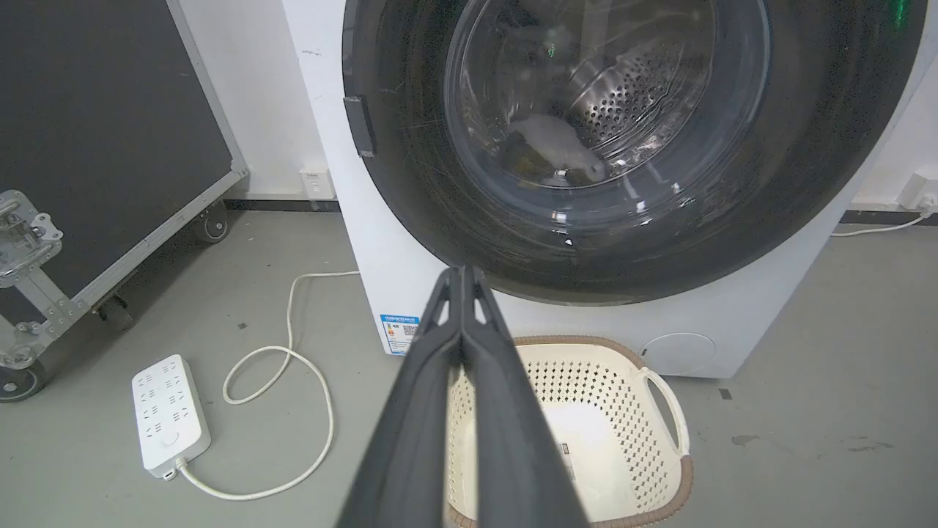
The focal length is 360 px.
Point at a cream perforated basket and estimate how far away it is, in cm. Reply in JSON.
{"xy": [626, 463], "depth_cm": 50.8}
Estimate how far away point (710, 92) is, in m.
0.349
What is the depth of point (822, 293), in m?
0.753
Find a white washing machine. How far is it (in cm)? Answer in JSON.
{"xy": [613, 149], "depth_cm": 41.2}
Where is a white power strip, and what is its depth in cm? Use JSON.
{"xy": [167, 405], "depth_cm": 62.2}
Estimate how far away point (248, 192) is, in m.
1.182
